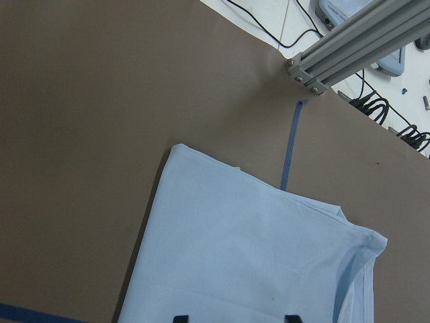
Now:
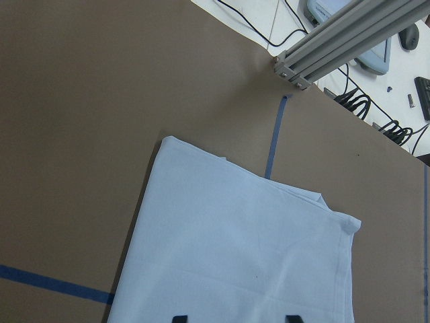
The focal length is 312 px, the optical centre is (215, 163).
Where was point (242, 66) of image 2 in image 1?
[254, 69]
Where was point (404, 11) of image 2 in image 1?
out of view
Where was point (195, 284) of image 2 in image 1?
[207, 311]
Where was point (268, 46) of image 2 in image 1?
[279, 48]
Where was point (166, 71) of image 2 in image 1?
[174, 76]
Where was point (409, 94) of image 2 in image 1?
[424, 96]
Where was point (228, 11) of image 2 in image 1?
[237, 10]
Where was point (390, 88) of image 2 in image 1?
[404, 90]
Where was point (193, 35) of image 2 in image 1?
[202, 36]
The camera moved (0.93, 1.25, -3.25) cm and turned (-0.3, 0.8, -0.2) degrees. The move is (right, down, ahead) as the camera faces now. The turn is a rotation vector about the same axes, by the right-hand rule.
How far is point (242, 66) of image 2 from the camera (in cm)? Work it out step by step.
In image 1: (254, 69)
Lens distortion: small
With the camera's turn undone = (254, 69) rotated by (0.3, -0.8, 0.2) degrees = (250, 68)
Disparity in x = 250 − 242 = 8 px, too small to triangulate
Depth by eye ≈ 47.7 cm
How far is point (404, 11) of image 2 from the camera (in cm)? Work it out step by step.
In image 1: out of view, so can't triangulate
Depth by eye ≈ 36.3 cm
